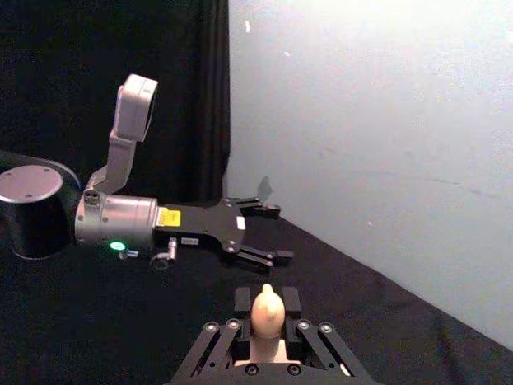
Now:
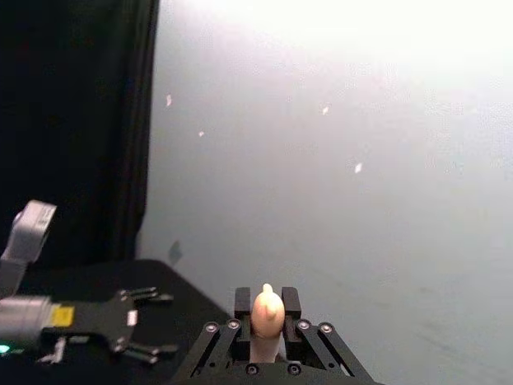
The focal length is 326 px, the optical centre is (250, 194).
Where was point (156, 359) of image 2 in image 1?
[271, 262]
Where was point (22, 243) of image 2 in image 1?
[129, 114]
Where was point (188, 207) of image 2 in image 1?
[276, 137]
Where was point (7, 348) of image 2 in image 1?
[123, 247]
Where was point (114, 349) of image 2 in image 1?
[227, 249]
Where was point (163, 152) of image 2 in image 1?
[245, 85]
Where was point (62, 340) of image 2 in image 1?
[173, 241]
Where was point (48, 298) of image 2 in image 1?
[155, 200]
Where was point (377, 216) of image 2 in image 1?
out of view
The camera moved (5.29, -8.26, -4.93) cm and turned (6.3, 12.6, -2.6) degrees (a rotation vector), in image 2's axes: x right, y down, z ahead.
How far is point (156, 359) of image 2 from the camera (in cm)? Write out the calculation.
Match in image 1: (271, 262)
Lens distortion: small
Corrected for the turn = (271, 262) rotated by (-6.3, -12.6, 2.6) degrees = (194, 301)
Parallax in y = 301 - 359 = -58 px
Pixels from centre = 301 - 194 = 107 px
Depth = (focal length * move down - pixels from centre * move ahead) / parallax = (326 * (-8.26) - 107 * (-4.93)) / (-58) = (-2692.76 - (-527.51)) / (-58) = -2165.25 / (-58) = 37.3 cm
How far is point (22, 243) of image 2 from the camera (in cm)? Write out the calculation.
Match in image 1: (129, 114)
Lens distortion: small
Corrected for the turn = (129, 114) rotated by (-6.3, -12.6, 2.6) degrees = (46, 137)
Parallax in y = 137 - 243 = -106 px
Pixels from centre = 137 - 194 = -57 px
Depth = (focal length * move down - pixels from centre * move ahead) / parallax = (326 * (-8.26) - (-57) * (-4.93)) / (-106) = (-2692.76 - 281.01) / (-106) = -2973.77 / (-106) = 28.1 cm
